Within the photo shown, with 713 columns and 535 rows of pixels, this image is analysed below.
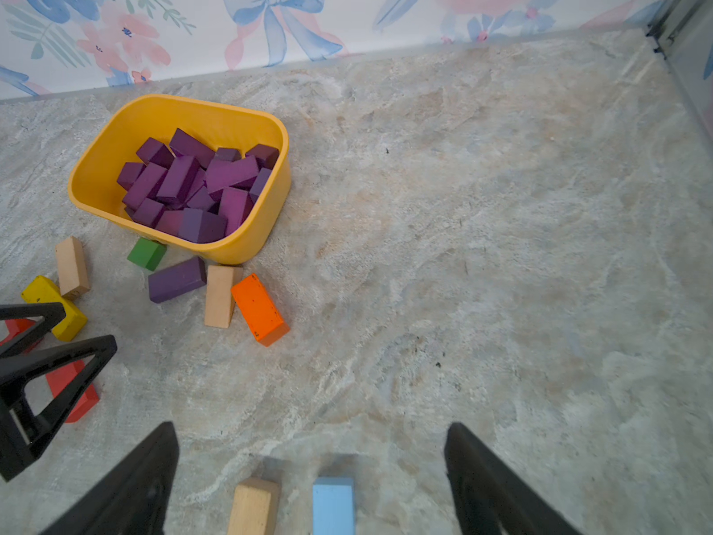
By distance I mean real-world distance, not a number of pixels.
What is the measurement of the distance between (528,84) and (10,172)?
80.2 cm

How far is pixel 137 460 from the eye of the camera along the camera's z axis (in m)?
0.072

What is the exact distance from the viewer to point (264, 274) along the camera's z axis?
337mm

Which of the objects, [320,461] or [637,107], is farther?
[637,107]

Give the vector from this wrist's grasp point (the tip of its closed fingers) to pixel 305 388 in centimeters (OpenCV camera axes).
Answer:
(-3.9, 6.0, 19.7)

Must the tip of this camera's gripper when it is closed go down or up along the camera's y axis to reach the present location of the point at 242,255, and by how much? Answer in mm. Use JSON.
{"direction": "up", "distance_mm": 63}

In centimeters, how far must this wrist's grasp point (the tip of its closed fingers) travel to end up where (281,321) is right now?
20.1

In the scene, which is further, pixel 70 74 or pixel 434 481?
pixel 70 74

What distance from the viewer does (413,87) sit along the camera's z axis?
17.33 inches

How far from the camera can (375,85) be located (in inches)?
17.52

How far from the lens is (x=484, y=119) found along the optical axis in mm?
410

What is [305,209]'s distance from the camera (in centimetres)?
36.7

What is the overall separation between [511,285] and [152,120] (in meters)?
0.473

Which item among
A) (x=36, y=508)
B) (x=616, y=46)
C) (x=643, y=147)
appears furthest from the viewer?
(x=616, y=46)

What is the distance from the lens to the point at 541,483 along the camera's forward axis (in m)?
0.263

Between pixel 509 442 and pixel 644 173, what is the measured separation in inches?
12.27

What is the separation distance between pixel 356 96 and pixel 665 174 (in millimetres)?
364

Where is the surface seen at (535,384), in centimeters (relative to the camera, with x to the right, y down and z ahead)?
(15.7, 9.7, 29.1)

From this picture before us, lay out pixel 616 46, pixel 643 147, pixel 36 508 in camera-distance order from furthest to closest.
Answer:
pixel 616 46, pixel 643 147, pixel 36 508

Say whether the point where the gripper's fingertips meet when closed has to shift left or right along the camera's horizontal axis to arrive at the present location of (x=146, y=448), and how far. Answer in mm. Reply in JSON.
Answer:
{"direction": "left", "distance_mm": 45}

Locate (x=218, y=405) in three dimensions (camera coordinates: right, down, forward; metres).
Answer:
(-0.139, 0.129, 0.286)

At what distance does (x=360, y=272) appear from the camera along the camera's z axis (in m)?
0.336

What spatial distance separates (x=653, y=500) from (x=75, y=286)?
583 millimetres

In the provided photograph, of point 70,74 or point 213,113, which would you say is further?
point 70,74

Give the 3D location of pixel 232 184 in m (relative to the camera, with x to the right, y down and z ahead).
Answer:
(-0.142, -0.088, 0.326)

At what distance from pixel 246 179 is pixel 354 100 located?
209mm

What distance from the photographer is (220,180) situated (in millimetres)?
328
